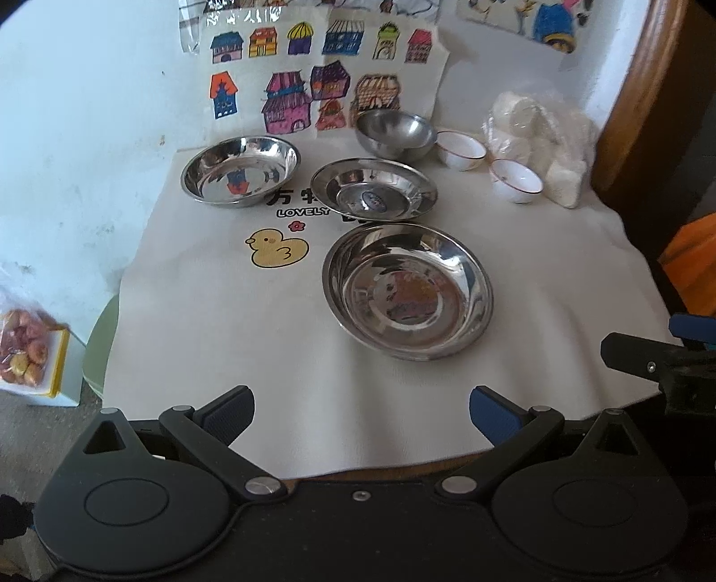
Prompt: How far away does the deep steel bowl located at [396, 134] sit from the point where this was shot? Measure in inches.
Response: That's 18.7 inches.

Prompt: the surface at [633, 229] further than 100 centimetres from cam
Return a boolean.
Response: False

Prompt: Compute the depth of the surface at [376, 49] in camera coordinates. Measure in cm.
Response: The surface at [376, 49] sits about 39.4 centimetres away.

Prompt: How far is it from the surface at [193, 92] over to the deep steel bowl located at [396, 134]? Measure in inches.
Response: Roughly 13.2 inches in a straight line.

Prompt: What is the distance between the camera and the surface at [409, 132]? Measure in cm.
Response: Somewhere near 47.8 centimetres.

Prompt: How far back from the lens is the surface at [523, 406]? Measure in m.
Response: Estimated at 0.282 metres.

